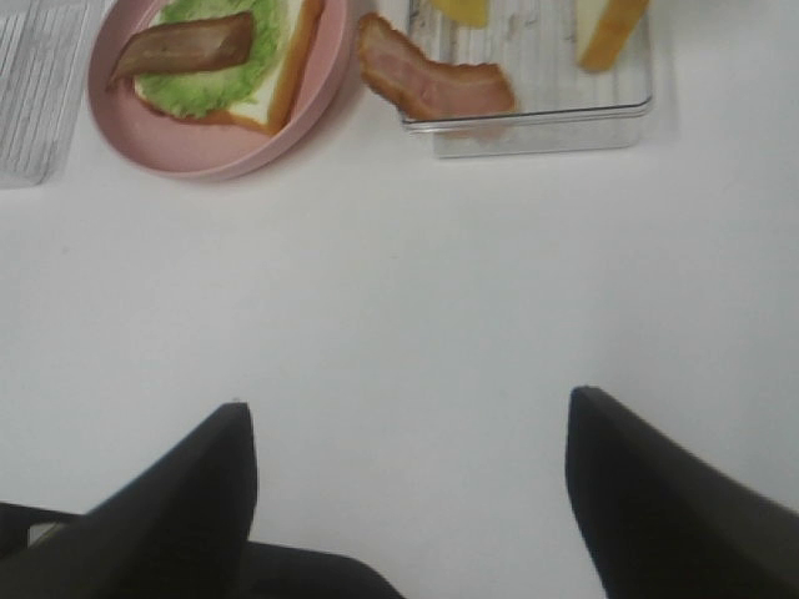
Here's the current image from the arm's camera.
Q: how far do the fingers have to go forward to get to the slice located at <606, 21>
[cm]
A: 24.7
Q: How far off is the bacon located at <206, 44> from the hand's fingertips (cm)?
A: 38.5
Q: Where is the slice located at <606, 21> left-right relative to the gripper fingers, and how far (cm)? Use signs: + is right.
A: +11.1
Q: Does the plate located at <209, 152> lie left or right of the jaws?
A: left
